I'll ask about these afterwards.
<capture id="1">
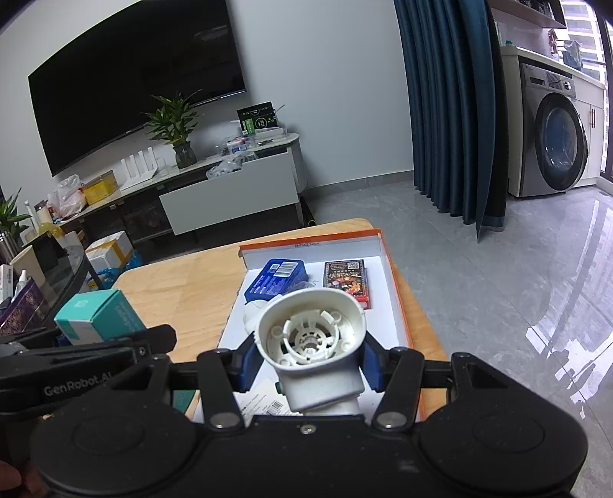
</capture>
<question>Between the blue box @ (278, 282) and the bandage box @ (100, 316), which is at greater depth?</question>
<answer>blue box</answer>
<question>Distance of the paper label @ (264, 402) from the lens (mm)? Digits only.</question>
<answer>240</answer>
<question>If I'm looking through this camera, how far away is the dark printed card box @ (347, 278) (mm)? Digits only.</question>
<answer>380</answer>
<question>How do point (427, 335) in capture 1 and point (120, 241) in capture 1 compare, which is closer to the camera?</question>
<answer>point (427, 335) in capture 1</answer>
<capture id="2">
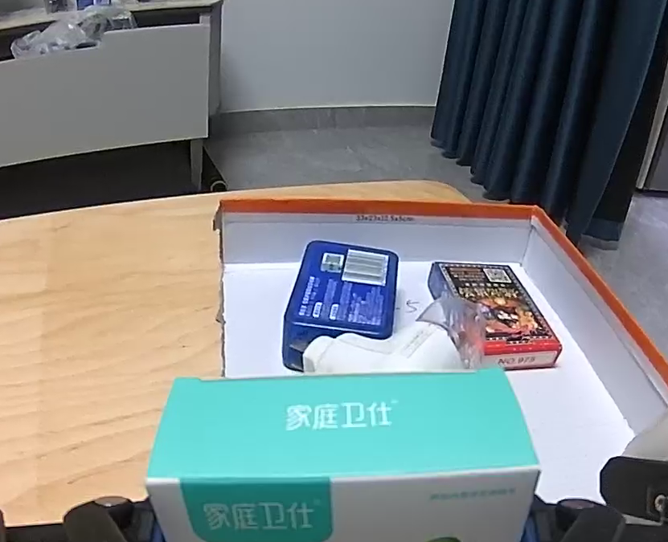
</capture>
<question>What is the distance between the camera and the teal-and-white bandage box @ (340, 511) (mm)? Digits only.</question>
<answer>95</answer>
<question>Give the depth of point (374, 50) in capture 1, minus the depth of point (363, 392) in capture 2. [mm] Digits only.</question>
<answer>1108</answer>
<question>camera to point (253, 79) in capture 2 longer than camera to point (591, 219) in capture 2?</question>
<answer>Yes.</answer>
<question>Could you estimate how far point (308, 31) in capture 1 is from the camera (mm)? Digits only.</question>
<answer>1134</answer>
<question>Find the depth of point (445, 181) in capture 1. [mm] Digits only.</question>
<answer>1229</answer>
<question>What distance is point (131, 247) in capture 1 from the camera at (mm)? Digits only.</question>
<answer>1277</answer>
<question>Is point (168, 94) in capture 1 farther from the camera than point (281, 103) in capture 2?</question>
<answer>No.</answer>
